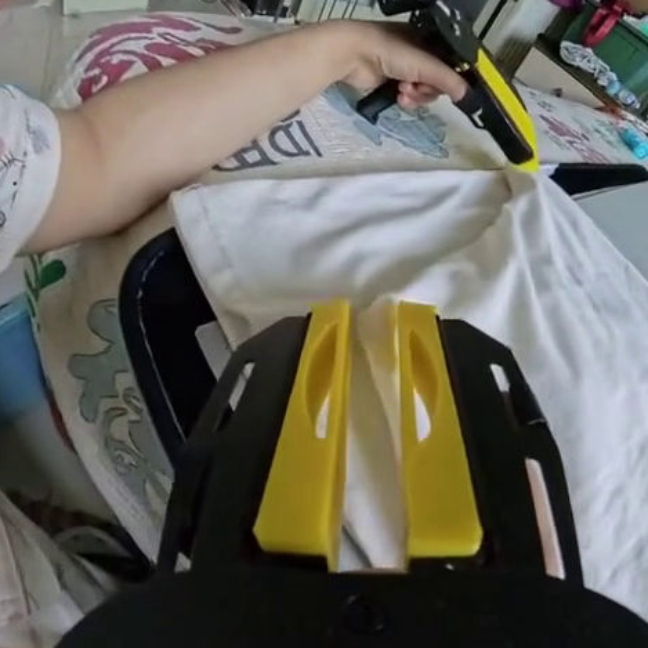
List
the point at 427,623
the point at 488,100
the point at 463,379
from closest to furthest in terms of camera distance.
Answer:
the point at 427,623 → the point at 463,379 → the point at 488,100

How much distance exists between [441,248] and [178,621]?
0.257m

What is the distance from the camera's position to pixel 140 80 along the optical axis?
0.211 m

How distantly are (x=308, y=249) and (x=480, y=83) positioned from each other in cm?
21.6

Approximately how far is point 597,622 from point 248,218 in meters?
0.221

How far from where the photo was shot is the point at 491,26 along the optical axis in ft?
6.121

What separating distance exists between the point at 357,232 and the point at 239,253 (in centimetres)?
7.8

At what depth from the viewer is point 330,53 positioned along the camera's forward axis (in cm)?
26.6

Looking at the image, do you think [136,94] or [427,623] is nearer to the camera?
[427,623]

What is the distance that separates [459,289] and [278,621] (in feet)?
0.695

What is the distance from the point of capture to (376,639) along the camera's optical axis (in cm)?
4.2

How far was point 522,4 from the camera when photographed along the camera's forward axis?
1601 mm

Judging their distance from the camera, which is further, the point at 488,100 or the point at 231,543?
the point at 488,100

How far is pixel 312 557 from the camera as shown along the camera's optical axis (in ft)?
0.196

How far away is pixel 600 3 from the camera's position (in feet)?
4.407

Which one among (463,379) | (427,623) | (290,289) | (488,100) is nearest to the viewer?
(427,623)

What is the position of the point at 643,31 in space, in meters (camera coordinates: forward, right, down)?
(1.232, 1.632, -1.558)

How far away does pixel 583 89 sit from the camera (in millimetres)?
1412

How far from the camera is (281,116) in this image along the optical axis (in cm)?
27.6

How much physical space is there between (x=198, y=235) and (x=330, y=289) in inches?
3.00

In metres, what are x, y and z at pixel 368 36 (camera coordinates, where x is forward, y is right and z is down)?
(0.268, 0.030, -0.236)

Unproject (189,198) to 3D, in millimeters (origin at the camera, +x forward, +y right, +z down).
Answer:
(208, -77, -70)
